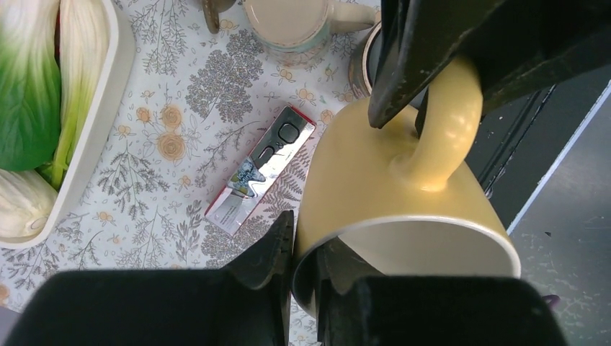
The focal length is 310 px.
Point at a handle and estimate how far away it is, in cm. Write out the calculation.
Location: (427, 169)
Edges: (416, 184), (474, 66)
Size in the image = √((474 - 416)² + (184 - 66)²) = 131 px
Real size ≈ 3.5 cm
Distance = focal length × real size / size in the image = 310 × 3.5 / 131 = 8.3 cm
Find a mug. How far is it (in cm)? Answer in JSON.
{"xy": [395, 198], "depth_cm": 9.0}
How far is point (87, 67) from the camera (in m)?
0.374
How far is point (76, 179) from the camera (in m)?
0.381
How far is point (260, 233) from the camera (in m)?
0.465
